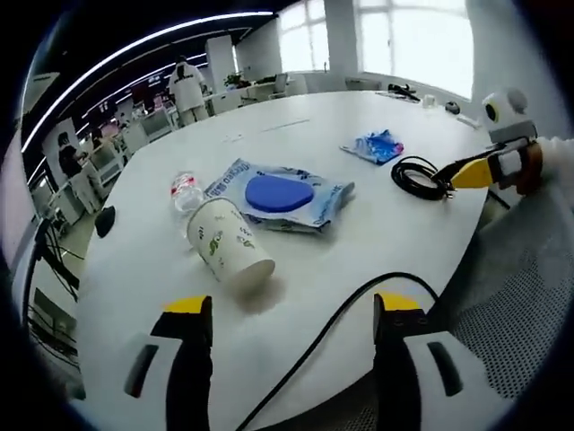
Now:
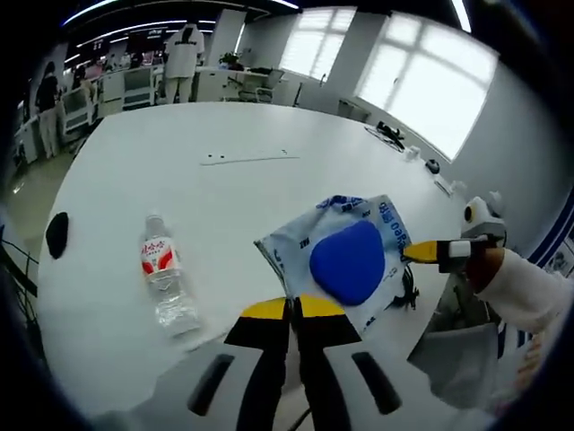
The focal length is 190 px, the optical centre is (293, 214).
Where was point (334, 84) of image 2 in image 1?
[337, 69]
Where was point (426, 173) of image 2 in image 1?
[448, 116]
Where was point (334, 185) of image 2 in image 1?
[344, 129]
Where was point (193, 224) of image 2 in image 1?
[218, 176]
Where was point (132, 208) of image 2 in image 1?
[169, 184]
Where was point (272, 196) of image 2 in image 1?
[285, 145]
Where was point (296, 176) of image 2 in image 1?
[306, 130]
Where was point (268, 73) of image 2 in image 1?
[274, 80]
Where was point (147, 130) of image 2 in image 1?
[175, 144]
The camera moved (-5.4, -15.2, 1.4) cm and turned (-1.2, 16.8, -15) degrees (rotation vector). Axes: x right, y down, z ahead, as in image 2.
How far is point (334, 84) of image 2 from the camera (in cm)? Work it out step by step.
In image 1: (337, 69)
Lens distortion: too large to triangulate
Depth ≈ 261.9 cm
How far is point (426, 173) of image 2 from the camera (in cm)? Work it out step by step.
In image 1: (448, 116)
Lens distortion: too large to triangulate
Depth ≈ 112.3 cm
